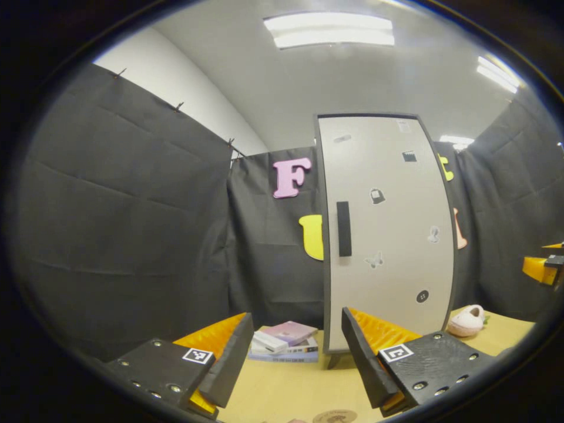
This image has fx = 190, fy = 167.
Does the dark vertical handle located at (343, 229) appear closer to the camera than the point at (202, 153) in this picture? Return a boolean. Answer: true
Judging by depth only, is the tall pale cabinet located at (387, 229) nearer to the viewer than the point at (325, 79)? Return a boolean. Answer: true
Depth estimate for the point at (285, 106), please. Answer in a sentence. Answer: It's 229.4 centimeters away.
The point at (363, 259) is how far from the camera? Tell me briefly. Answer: 43.0 centimeters from the camera.
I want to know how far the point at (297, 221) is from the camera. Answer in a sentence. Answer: The point at (297, 221) sits about 116.8 centimeters away.
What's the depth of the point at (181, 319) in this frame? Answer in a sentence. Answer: It's roughly 71.1 centimeters from the lens.
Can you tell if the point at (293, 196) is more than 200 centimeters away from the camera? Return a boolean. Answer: false
